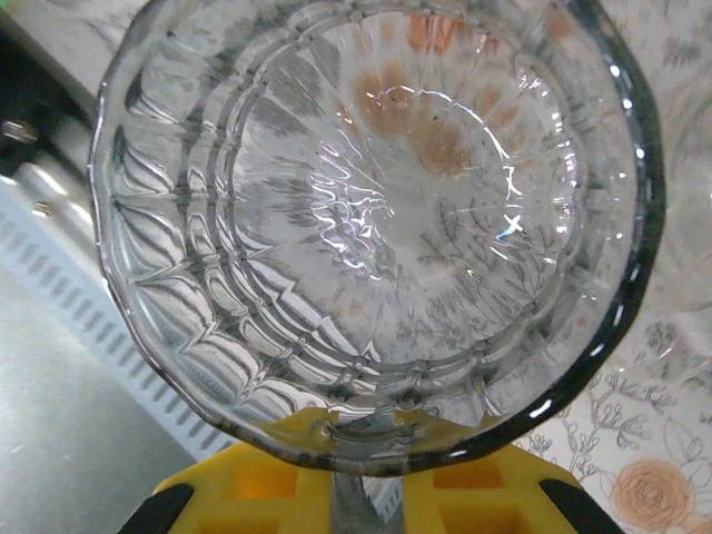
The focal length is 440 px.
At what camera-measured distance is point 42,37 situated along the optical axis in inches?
11.04

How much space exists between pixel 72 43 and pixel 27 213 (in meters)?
0.115

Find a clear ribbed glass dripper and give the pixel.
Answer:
[373,213]

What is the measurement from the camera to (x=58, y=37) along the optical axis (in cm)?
27.9

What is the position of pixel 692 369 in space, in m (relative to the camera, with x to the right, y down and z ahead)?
(0.178, 0.055, 0.229)

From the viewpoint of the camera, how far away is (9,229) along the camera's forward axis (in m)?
0.292

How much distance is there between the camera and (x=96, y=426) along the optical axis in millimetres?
291

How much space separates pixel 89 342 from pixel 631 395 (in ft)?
1.093

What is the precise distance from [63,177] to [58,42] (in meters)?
0.087

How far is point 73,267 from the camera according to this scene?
0.938ft

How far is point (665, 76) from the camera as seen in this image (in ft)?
0.733

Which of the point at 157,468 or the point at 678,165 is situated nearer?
the point at 678,165

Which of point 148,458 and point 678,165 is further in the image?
point 148,458

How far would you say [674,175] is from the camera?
225mm

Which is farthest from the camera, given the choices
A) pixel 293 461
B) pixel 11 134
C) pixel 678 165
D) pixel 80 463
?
pixel 80 463

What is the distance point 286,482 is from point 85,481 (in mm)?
304

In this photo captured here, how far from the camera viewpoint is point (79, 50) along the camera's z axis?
277 mm

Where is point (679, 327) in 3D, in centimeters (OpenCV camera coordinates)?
(17.0, 3.2, 22.9)
